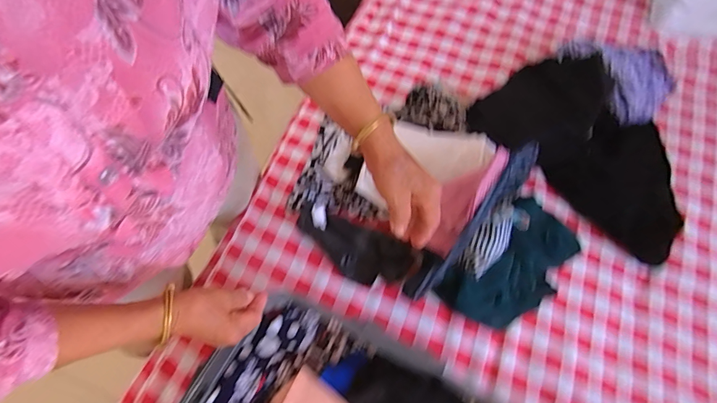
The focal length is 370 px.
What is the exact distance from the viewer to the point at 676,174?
2.481 ft

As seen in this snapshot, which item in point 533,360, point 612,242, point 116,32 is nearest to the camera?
point 116,32

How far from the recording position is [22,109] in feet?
0.578

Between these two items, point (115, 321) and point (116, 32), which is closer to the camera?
point (116, 32)

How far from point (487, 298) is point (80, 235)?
55.3 cm

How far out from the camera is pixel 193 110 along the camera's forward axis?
0.935 feet

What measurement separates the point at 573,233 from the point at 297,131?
577mm

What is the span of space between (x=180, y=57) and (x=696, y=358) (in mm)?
869

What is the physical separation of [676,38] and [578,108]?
1.621 feet

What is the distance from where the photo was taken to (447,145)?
665mm

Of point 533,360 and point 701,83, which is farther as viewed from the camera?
point 701,83

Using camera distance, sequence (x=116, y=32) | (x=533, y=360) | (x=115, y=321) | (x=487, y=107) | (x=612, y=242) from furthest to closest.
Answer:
(x=487, y=107)
(x=612, y=242)
(x=533, y=360)
(x=115, y=321)
(x=116, y=32)

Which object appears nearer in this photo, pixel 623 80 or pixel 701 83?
pixel 623 80

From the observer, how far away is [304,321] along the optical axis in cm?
54.3

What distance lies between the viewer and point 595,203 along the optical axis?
736 millimetres

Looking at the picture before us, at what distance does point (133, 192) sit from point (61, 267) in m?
0.167

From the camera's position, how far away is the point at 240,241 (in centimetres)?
68.1

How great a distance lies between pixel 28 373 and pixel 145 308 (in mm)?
93

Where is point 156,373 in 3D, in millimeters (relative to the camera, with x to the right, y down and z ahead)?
(-318, 270, 586)

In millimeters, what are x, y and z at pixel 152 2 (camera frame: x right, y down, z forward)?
(-117, -114, 213)

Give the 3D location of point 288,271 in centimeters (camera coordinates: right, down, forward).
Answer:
(-12.4, 12.3, 66.0)

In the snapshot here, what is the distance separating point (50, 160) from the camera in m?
0.198

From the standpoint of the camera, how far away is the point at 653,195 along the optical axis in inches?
27.56
